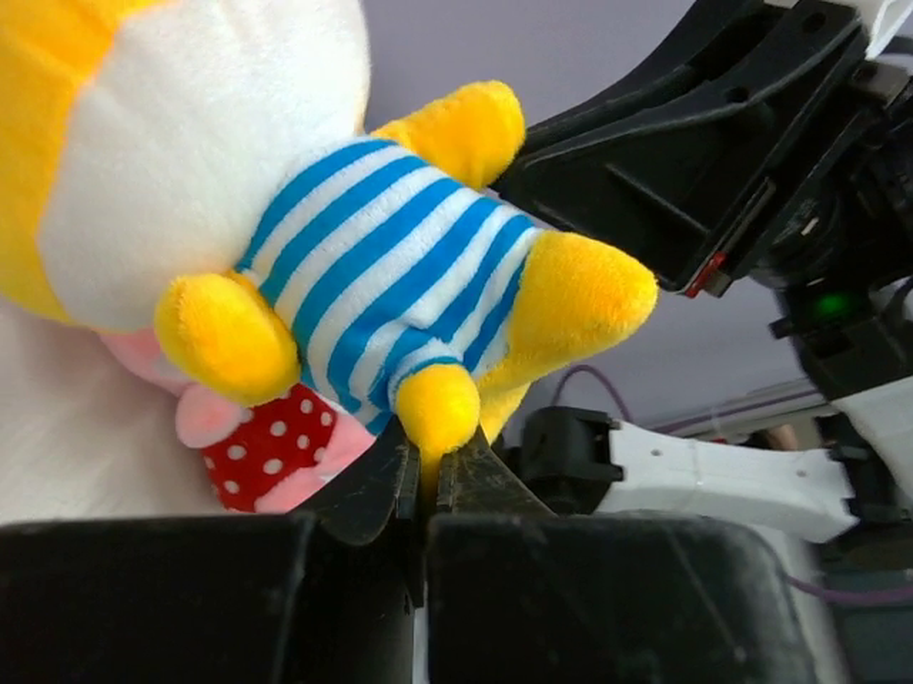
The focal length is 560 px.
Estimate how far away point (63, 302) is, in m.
0.127
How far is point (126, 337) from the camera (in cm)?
26.0
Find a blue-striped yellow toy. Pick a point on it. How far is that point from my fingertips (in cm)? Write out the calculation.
Where the fingertips would meet: pixel (438, 410), depth ≈ 14.9 cm
Blue-striped yellow toy: pixel (197, 191), depth ≈ 12.1 cm
Ahead = object depth − fingertip depth = 12.1 − 14.9 = -2.8 cm
Right of the fingertips ≈ -5.2 cm
Down from the fingertips ≈ -5.1 cm
Total distance = √(ahead² + right² + down²) = √((-2.8)² + (-5.2)² + (-5.1)²) = 7.8 cm
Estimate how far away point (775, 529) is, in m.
0.458
